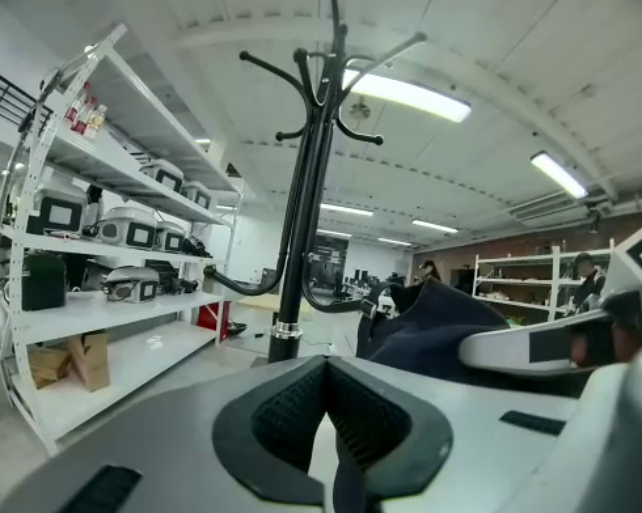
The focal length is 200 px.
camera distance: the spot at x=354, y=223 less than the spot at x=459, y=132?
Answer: No
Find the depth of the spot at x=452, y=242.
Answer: 4.78 meters
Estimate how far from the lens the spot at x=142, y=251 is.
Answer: 0.95 meters
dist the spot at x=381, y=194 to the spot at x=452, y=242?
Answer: 2.58 meters
